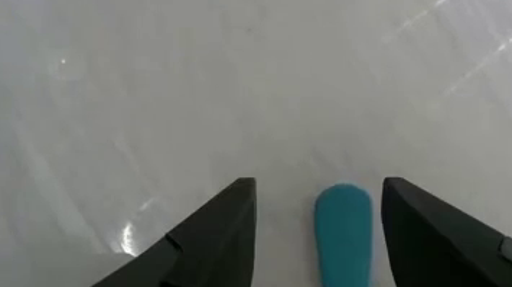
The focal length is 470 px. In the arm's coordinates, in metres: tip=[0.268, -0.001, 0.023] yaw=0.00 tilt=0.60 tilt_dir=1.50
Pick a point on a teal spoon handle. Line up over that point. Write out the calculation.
Teal spoon handle: pixel (342, 255)
Where the gripper would land: (316, 210)
Offset right in the picture ~ 0.008 m
Offset up in the picture ~ -0.013 m
Picture right, in the arm's axes = (cos(yaw), sin(yaw)) = (cos(0.00), sin(0.00)) = (1.000, 0.000)
Picture up, in the arm's axes = (-sin(yaw), cos(yaw)) = (0.000, 1.000)
Move = offset right * picture right + offset up * picture up = 0.008 * (1.000, 0.000) + (-0.013) * (0.000, 1.000) = (0.008, -0.013) m
Target = tip + move = (0.268, -0.001) + (0.008, -0.013) = (0.276, -0.014) m
Length of the move = sqrt(0.008**2 + (-0.013)**2) = 0.015 m
Already lined up (within 0.02 m)? 0.015 < 0.02, so yes
